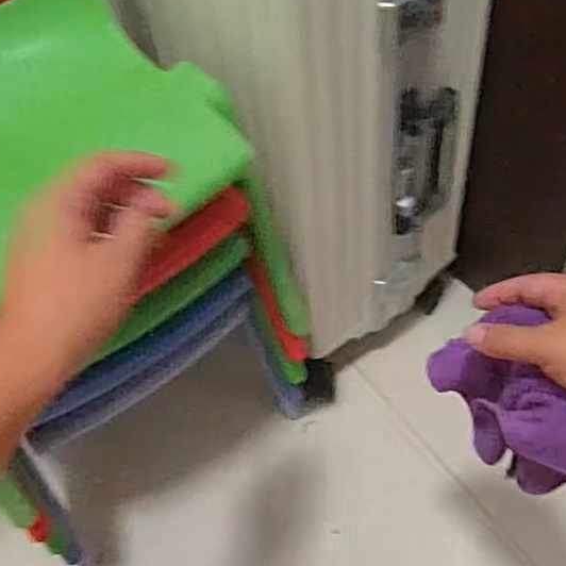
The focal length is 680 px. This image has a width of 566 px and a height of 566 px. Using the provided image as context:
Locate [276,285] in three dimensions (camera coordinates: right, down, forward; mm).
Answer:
(-6, 2, 726)

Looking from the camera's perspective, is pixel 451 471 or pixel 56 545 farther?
pixel 451 471

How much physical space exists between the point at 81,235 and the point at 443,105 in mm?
489

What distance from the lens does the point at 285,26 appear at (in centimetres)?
53.7

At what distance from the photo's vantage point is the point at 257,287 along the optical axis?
0.723 meters

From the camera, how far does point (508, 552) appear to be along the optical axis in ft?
2.802

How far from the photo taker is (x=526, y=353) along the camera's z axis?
1.263ft

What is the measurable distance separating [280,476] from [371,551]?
0.494 ft

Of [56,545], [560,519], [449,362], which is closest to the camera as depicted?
[449,362]

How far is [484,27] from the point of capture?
2.313 feet

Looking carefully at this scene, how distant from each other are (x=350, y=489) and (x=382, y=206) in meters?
0.393

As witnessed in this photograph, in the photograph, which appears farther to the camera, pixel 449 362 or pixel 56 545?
pixel 56 545

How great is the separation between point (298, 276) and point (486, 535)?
427 millimetres

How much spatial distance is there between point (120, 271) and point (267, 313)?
16.88 inches

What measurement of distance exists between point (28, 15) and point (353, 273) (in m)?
0.449

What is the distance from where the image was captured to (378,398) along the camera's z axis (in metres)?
0.983

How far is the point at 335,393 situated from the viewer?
99.0 cm

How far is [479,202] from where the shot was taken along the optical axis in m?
0.899

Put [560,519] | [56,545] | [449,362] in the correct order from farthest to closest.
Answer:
[560,519] > [56,545] > [449,362]

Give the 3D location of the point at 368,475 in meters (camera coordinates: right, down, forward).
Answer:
(0.118, 0.259, 0.930)

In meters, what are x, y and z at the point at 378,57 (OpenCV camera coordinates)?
(0.088, -0.206, 0.611)

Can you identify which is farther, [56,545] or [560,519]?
[560,519]

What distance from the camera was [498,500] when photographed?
0.878 meters
